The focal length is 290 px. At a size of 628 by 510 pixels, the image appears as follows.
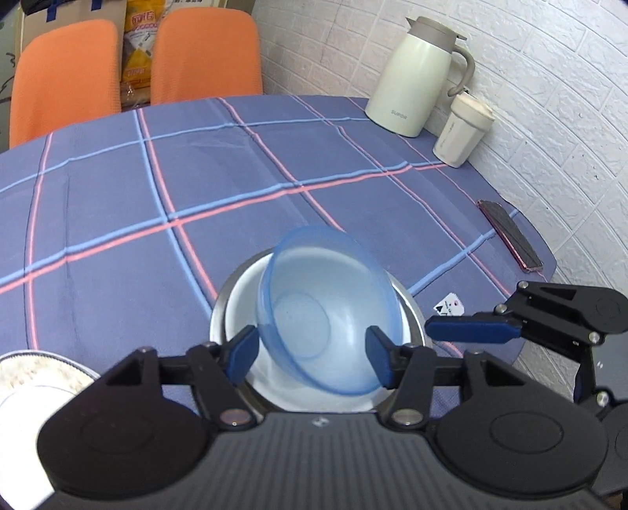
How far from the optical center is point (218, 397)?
0.217ft

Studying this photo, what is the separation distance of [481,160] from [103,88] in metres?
0.934

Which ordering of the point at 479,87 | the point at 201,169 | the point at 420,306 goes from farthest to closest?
the point at 479,87 > the point at 201,169 > the point at 420,306

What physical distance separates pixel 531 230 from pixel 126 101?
1.239m

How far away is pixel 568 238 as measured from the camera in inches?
16.70

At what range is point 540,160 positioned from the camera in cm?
42.7

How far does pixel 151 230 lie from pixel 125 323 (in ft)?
0.302

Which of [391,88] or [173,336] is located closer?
[173,336]

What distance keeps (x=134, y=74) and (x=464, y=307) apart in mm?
1232

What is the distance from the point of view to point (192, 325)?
189 millimetres

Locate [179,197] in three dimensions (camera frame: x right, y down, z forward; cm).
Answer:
(-14.4, -6.2, 26.0)

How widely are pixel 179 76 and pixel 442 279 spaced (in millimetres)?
854

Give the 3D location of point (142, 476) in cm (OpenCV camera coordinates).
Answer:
(-3.4, 4.1, 3.6)

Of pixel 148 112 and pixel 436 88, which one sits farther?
pixel 436 88

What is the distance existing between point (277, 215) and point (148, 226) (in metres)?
0.126

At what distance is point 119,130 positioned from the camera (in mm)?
303

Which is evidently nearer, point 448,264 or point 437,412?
point 437,412

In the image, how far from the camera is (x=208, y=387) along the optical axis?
0.070 metres

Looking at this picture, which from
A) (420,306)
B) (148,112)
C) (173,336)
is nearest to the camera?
(173,336)

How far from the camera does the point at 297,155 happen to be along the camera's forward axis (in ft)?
1.206

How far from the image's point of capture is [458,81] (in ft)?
1.602

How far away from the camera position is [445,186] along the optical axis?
451 mm

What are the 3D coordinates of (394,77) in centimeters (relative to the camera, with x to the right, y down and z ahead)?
(13.4, -34.9, 46.7)
